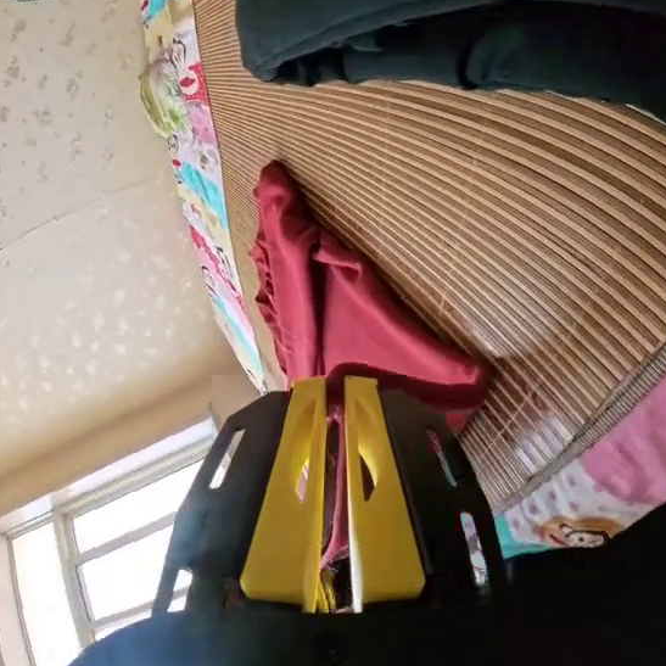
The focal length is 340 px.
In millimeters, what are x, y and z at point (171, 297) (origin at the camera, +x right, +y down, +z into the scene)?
(-754, -181, 1494)

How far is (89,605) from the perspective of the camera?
47.56 inches

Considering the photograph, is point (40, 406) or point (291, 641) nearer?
point (291, 641)

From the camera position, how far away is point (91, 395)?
5.084 feet

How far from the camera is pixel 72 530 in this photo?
4.913ft

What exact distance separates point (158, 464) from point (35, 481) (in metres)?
0.867

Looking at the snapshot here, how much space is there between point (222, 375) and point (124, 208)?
1.133m

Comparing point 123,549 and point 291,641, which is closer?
point 291,641

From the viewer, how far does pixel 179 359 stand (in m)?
1.753

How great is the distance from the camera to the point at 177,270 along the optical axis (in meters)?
1.424

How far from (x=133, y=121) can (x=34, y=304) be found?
835mm

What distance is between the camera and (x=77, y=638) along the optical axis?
1.067 metres

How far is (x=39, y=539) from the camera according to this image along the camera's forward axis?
1420 mm

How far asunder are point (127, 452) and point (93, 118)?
1653mm

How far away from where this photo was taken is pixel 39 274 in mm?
1053

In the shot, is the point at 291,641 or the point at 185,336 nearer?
the point at 291,641

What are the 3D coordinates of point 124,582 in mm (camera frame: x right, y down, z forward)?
(-1169, 1329, 1326)

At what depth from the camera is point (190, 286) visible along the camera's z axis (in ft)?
4.956

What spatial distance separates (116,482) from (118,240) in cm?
143.6

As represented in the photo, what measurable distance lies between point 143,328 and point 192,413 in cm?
59.0

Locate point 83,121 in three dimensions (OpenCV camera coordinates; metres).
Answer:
(-0.805, -0.735, 0.835)
